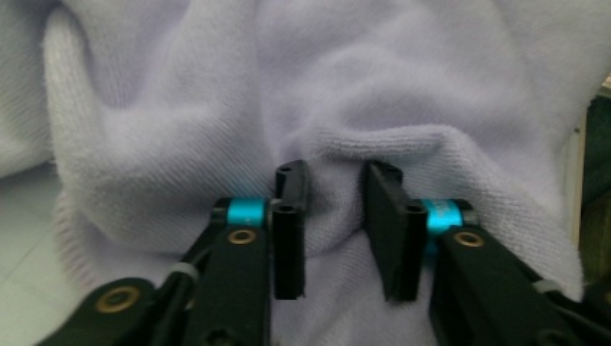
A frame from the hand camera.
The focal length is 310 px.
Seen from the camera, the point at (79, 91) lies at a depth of 9.2 cm.
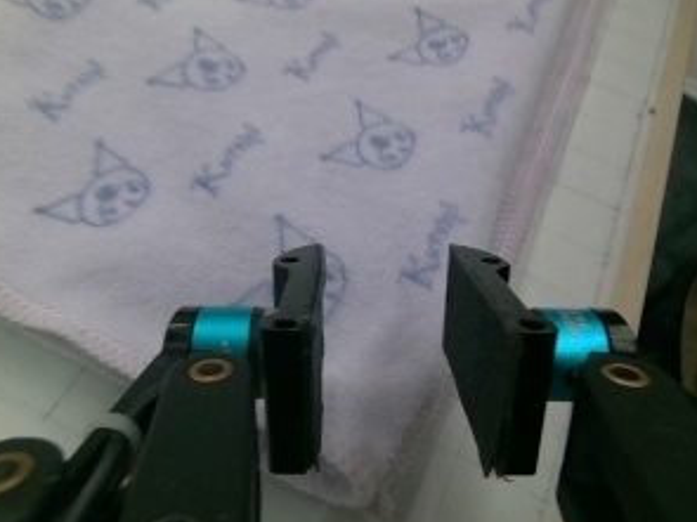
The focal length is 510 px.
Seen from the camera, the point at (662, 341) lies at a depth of 27.5 cm.
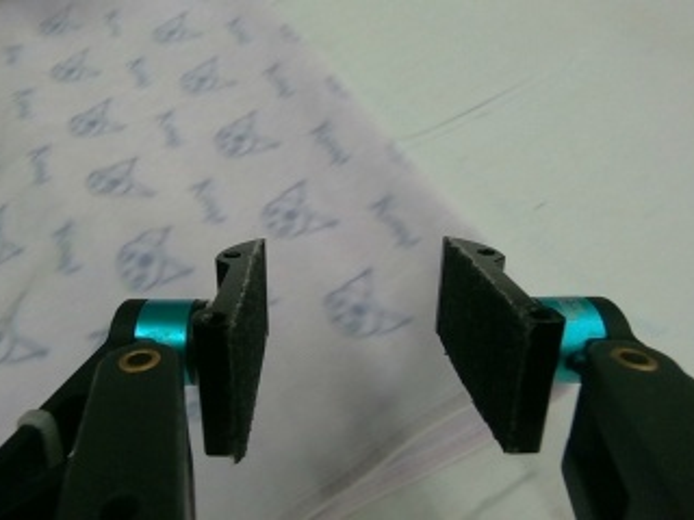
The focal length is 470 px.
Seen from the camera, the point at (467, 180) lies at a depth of 20.3 cm.
